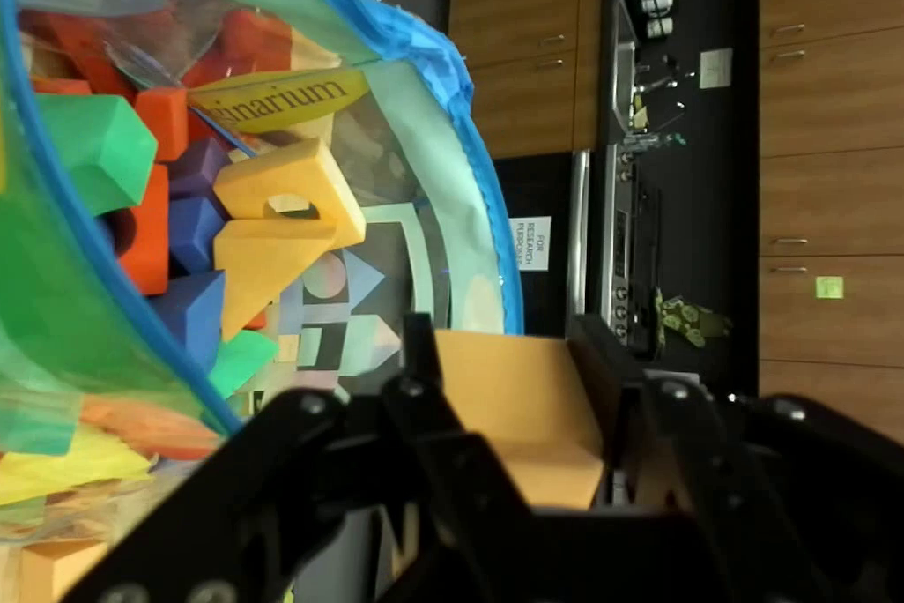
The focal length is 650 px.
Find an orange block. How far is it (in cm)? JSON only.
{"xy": [521, 399], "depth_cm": 14.7}
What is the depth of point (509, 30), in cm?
273.6
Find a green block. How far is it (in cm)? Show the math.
Pixel: (99, 148)
Edge pixels: (84, 95), (131, 206)
Size in pixels = √((131 - 84)² + (206 - 95)²) = 121 px
Physical size ≈ 5.1 cm
Distance = focal length · physical size / size in pixels = 650 · 5.1 / 121 = 27.4 cm
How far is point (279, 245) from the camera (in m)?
0.390
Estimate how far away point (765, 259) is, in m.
2.338
